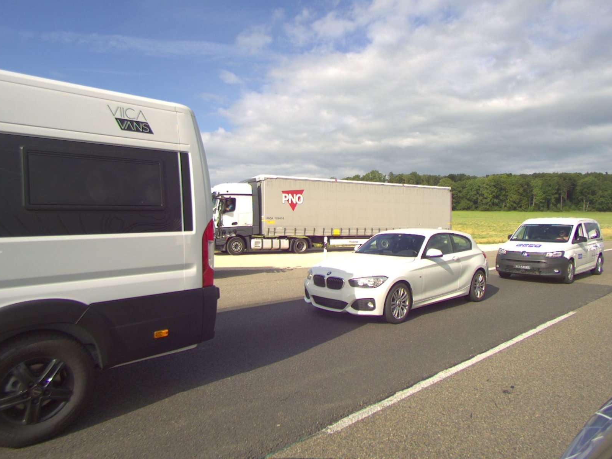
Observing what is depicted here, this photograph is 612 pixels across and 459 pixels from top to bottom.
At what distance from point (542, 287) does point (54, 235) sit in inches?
400

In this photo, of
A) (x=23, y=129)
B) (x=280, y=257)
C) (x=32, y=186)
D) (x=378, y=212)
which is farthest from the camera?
(x=378, y=212)

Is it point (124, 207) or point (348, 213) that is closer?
point (124, 207)

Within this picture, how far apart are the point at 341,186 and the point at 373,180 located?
2289mm

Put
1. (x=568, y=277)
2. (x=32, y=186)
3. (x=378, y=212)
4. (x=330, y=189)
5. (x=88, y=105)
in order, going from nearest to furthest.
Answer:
(x=88, y=105)
(x=32, y=186)
(x=568, y=277)
(x=330, y=189)
(x=378, y=212)

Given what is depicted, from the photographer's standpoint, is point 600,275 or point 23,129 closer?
point 23,129

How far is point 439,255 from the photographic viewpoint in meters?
6.41

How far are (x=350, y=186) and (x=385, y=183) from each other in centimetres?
254

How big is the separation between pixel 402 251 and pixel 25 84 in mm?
5477

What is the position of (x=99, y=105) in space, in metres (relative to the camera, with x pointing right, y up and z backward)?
(-1.58, 0.91, -2.88)

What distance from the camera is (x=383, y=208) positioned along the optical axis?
23315 mm

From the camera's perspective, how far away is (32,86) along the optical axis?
8.51 feet

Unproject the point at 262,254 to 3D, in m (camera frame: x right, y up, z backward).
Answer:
(-2.25, -1.25, -19.56)

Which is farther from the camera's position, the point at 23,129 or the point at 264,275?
the point at 264,275

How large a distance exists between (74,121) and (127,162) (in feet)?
1.43

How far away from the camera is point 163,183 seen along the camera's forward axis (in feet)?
10.2

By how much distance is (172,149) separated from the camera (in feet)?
10.5

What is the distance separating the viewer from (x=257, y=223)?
783 inches

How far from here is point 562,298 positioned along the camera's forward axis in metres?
7.70

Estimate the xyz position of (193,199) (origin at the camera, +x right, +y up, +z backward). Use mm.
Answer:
(-982, 250, -3303)

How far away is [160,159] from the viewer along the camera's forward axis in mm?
3103

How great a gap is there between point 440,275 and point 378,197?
1696 centimetres

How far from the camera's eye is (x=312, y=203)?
21234 millimetres
